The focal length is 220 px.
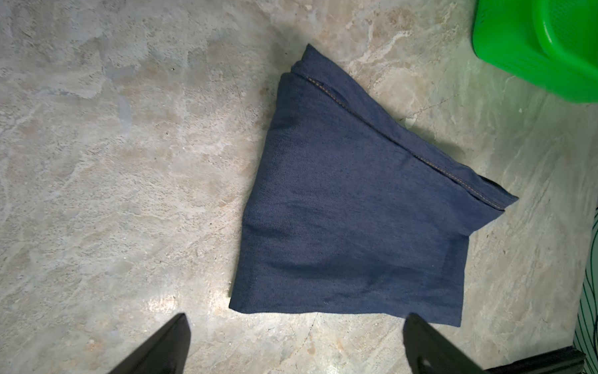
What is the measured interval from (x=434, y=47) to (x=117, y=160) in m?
0.417

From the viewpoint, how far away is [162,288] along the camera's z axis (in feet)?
0.751

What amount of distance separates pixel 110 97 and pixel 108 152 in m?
0.047

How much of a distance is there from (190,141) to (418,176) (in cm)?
26.2

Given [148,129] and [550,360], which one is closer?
[148,129]

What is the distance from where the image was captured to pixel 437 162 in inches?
10.76

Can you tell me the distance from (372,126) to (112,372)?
0.251 metres

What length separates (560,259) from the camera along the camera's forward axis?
48.0 centimetres

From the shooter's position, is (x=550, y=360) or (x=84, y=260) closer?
(x=84, y=260)

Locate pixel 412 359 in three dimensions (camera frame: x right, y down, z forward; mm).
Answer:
(44, 63, 85)

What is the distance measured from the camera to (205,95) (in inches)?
9.18

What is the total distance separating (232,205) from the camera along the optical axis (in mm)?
248

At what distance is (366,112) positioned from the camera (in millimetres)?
240

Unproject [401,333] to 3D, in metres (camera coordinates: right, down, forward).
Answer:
(0.159, 0.213, 0.343)

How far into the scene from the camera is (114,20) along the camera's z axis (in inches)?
8.07

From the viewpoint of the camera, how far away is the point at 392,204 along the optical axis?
28.0 centimetres

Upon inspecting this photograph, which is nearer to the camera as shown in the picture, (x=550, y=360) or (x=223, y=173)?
(x=223, y=173)

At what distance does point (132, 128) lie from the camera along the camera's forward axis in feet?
0.701

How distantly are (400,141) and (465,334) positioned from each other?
373 millimetres

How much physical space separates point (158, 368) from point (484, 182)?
0.365 meters

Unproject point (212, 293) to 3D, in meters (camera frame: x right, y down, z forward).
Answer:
(-0.097, 0.112, 0.246)
